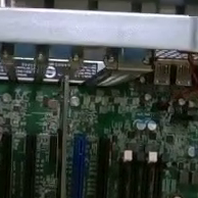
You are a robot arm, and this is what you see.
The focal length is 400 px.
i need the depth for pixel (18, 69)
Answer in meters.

roughly 0.277 m

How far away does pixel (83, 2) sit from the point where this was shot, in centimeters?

roughly 37.4 cm

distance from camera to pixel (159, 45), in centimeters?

roughly 20.6 cm

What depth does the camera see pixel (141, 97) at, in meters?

roughly 0.358 m

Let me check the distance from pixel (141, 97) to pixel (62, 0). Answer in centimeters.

roughly 11.1 cm

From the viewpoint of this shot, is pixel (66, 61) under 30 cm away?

yes

